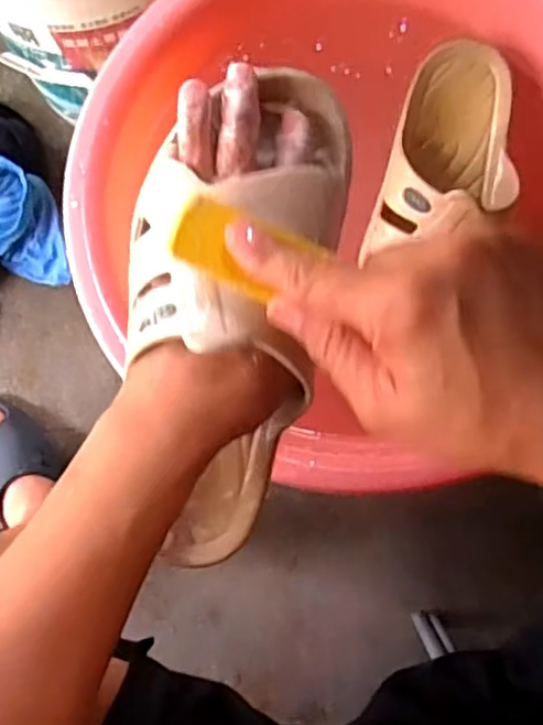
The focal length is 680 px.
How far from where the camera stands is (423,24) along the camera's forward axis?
24.27 inches

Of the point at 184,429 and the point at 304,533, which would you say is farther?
the point at 304,533

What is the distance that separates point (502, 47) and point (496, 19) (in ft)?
0.08

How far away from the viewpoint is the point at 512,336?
269mm

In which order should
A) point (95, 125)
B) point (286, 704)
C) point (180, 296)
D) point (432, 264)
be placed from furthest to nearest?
1. point (286, 704)
2. point (95, 125)
3. point (180, 296)
4. point (432, 264)

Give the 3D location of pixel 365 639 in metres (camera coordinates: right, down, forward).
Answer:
(0.109, 0.327, 0.800)

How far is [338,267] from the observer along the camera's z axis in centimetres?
28.5

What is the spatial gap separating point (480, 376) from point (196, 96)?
0.20 metres

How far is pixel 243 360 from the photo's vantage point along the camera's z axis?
33.5cm

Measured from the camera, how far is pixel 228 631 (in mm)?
814

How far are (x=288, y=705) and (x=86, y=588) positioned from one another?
0.59m

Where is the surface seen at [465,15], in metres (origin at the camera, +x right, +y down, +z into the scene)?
(0.160, -0.288, 0.605)

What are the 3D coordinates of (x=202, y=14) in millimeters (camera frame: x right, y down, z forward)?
(-59, -286, 580)

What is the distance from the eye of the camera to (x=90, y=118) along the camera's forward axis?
55.7 cm

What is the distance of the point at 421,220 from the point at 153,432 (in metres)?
0.32

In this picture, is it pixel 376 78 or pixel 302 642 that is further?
pixel 302 642

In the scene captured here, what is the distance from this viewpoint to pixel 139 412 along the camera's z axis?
0.33m

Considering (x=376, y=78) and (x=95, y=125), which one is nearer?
(x=95, y=125)

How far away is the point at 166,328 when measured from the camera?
1.110 feet

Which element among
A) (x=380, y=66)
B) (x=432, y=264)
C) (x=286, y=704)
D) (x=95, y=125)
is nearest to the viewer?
(x=432, y=264)

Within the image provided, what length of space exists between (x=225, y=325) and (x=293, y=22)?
398 mm

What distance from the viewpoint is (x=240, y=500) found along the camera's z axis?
40.4 cm
